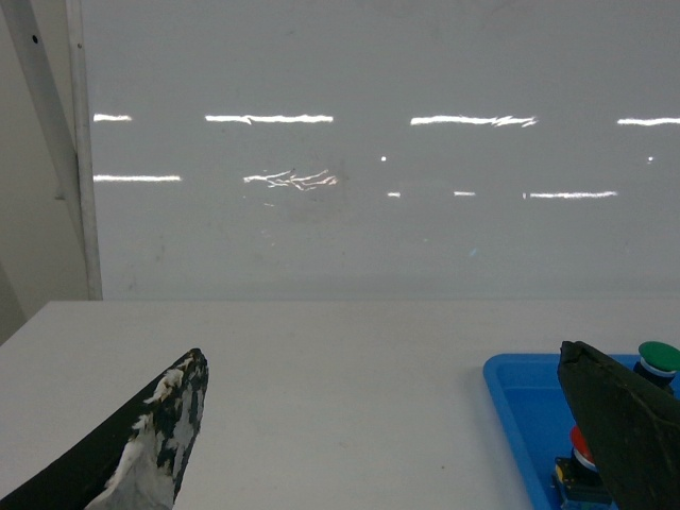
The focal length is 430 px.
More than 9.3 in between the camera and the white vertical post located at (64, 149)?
yes
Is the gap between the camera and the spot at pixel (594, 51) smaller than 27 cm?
no
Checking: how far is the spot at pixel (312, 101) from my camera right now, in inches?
Roughly 22.8 in from the viewpoint.
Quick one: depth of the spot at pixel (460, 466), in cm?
It's 38.6 cm away.
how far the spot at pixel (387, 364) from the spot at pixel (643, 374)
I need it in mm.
They're about 256 mm apart.
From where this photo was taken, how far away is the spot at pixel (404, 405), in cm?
Its depth is about 44.9 cm.
